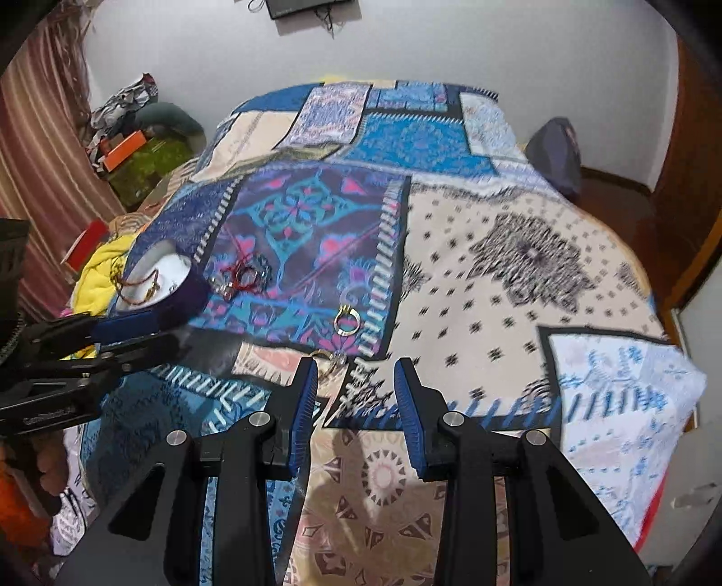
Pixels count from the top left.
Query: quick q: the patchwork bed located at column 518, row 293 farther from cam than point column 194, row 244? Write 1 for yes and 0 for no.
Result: 0
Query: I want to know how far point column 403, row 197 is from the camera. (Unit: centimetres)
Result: 24.5 centimetres or so.
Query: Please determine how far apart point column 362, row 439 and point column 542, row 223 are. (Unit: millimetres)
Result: Just about 207 millimetres.
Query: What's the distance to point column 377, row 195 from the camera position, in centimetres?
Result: It's 25.8 centimetres away.
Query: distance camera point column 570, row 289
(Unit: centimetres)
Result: 14.1 centimetres.
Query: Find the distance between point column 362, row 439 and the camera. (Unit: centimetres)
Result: Looks like 13.3 centimetres.
